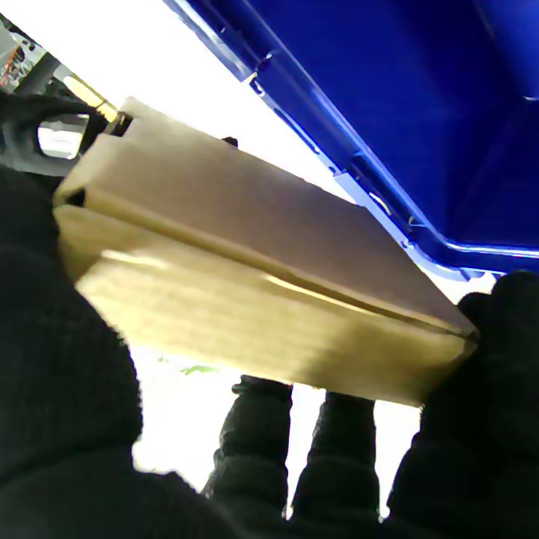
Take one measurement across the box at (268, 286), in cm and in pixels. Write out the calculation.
True size ~ 9.9 cm
Edges: (60, 187), (449, 372)
Apparent size = sqrt((449 - 60)**2 + (372 - 187)**2) = 431 px
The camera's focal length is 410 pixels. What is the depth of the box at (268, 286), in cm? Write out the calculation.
Depth = focal length * true size / apparent size = 410 * 9.9 / 431 = 9.4 cm
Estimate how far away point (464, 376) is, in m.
0.108
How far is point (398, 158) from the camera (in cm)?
25.1
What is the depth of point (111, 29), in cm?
53.9
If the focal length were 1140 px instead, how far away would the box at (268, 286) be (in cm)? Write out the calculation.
Depth = focal length * true size / apparent size = 1140 * 9.9 / 431 = 26.2 cm
